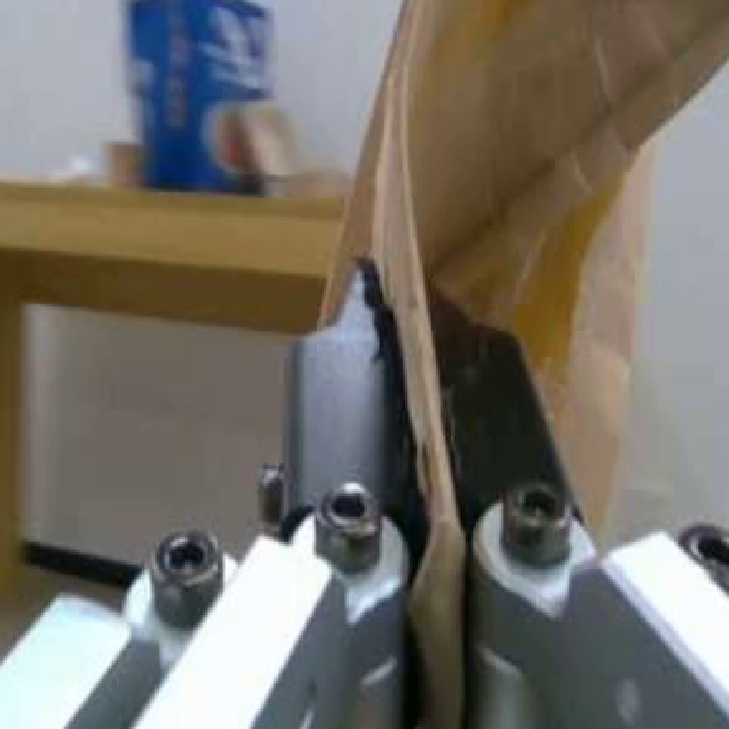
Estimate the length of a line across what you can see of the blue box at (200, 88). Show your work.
Actual span ~ 30.0 cm
Endpoints: (133, 88), (270, 88)
Apparent span = 270 - 133 = 137 px
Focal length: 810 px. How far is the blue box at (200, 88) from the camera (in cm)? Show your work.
Depth = focal length * actual span / apparent span = 810 * 30.0 / 137 = 177.4 cm
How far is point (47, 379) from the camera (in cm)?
227.5
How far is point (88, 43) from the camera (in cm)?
216.2
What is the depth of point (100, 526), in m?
2.226
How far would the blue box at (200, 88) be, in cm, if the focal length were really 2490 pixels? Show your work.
Depth = focal length * actual span / apparent span = 2490 * 30.0 / 137 = 545.3 cm
